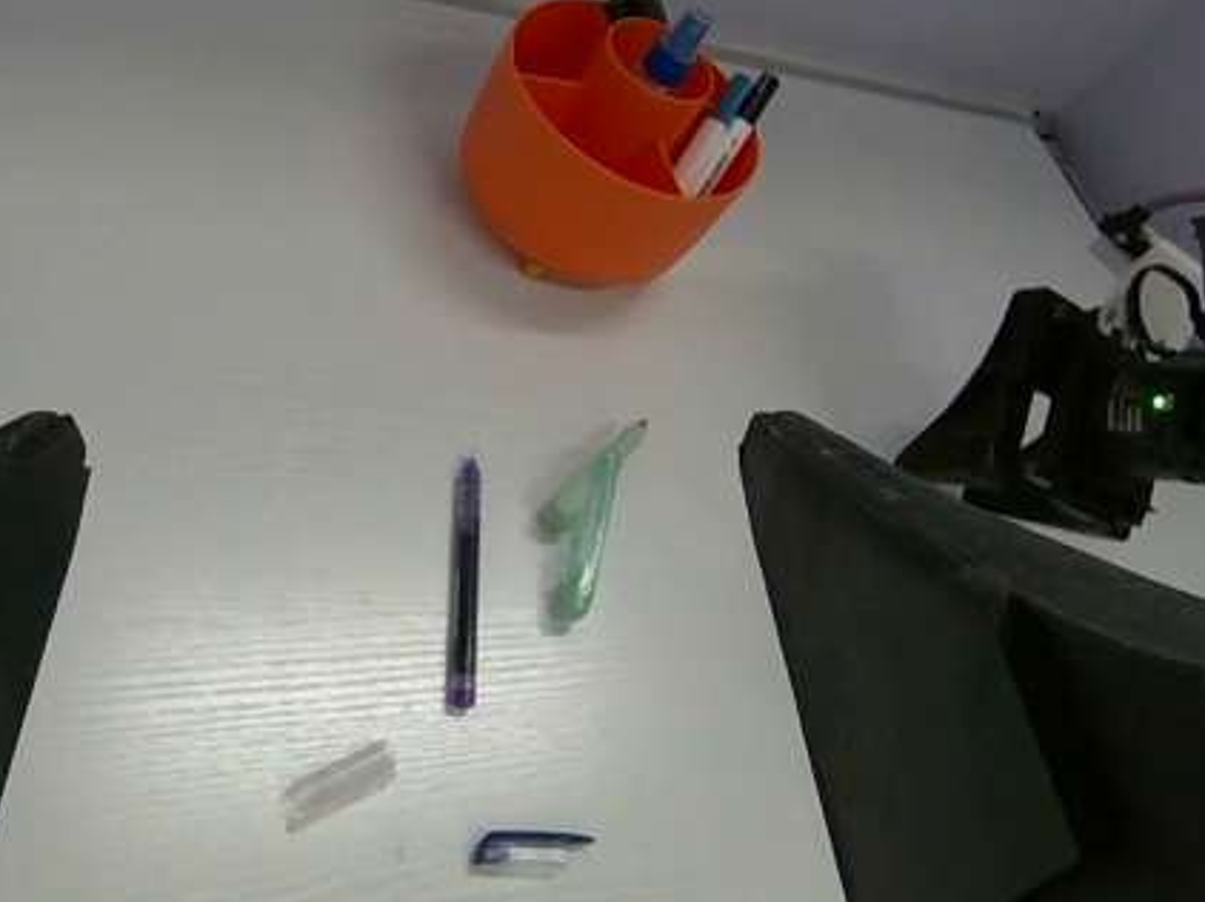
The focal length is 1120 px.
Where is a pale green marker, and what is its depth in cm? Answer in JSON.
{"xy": [575, 515], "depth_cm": 51.3}
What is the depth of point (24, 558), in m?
0.131
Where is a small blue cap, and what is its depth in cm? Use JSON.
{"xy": [669, 58], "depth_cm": 55.1}
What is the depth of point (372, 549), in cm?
47.2
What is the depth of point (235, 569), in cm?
44.3
